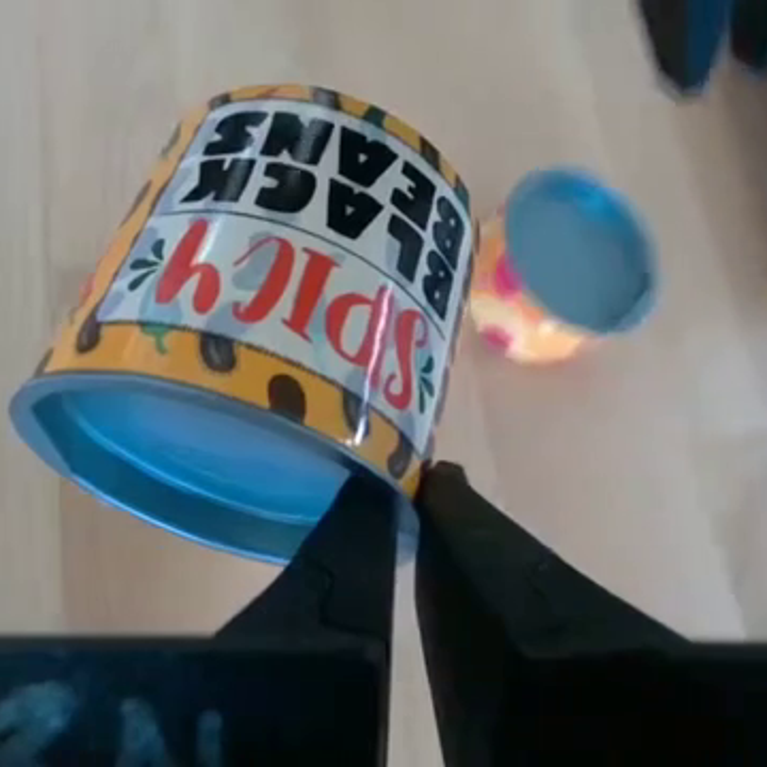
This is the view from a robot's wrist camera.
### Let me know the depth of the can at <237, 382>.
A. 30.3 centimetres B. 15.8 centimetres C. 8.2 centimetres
C

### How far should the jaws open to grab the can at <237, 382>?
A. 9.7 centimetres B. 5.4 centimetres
B

